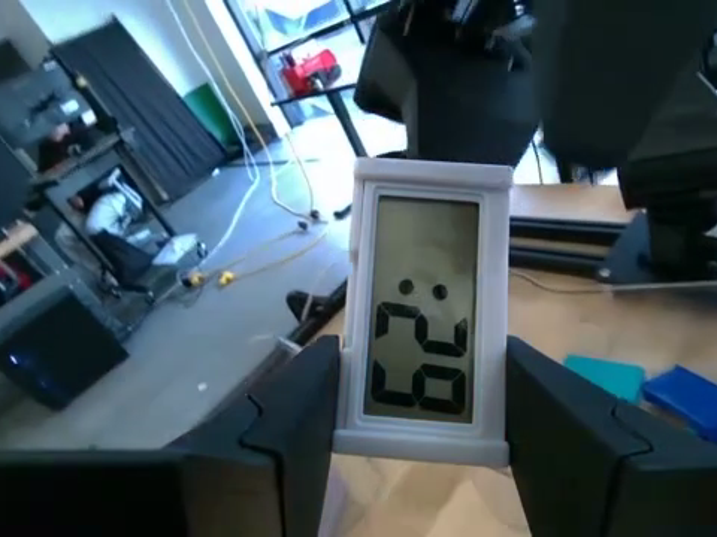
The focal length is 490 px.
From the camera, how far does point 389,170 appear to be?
110mm

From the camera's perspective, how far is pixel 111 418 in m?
2.351

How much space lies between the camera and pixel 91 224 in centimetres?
340.5

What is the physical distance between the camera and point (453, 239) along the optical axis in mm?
106

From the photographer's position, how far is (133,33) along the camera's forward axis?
15.378ft

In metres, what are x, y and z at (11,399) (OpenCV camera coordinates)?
(-2.066, 0.778, 2.884)

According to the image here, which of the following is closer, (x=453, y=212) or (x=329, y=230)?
(x=453, y=212)

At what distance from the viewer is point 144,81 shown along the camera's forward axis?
188.13 inches

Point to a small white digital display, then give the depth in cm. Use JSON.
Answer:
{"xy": [432, 311], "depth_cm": 10.4}

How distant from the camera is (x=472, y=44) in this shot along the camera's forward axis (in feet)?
0.529

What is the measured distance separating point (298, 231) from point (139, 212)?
1488mm

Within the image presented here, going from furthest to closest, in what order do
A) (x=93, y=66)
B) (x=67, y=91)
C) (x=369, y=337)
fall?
(x=93, y=66) → (x=67, y=91) → (x=369, y=337)

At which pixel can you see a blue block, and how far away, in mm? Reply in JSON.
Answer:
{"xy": [696, 403], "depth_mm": 326}

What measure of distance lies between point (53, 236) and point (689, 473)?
152.53 inches

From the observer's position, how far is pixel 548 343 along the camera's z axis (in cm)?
45.9

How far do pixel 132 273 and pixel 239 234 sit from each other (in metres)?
0.785

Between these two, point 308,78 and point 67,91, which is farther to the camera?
point 67,91

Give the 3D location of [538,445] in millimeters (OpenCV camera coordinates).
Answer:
(30, 30, 81)

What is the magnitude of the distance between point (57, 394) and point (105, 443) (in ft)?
2.096
